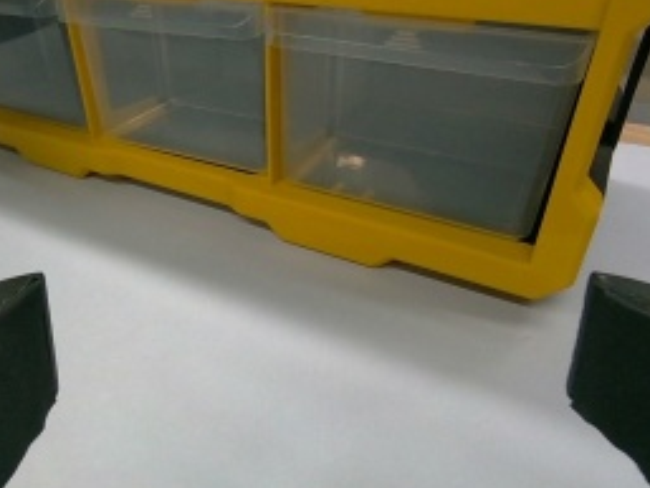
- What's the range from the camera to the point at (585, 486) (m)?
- 0.167 m.
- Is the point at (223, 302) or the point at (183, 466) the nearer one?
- The point at (183, 466).
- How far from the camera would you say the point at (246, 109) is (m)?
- 0.259 m.
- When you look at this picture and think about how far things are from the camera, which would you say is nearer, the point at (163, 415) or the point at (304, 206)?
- The point at (163, 415).
